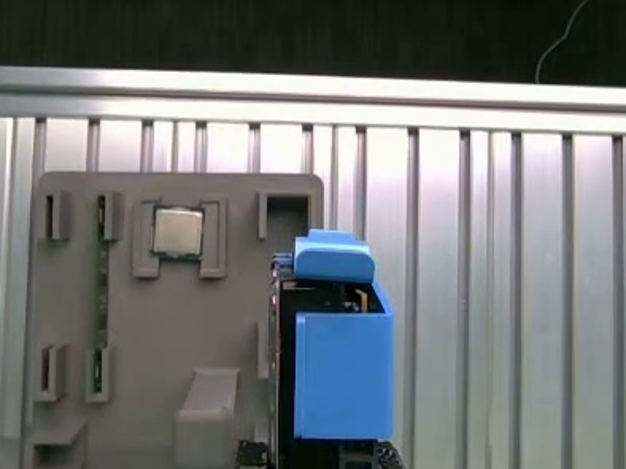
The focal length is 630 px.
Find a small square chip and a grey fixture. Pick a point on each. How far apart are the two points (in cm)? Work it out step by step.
Small square chip: at (178, 231), depth ≈ 44.1 cm
Grey fixture: at (153, 353), depth ≈ 44.8 cm
Difference in the image plane ≈ 9.0 cm
Depth difference = 44.8 − 44.1 = 0.7 cm
Straight-line distance = √(difference in the image plane² + depth difference²) = √(9.0² + 0.7²) = 9.0 cm
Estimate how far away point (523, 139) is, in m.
0.47
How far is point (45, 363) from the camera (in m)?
0.43
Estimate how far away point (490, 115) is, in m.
0.47
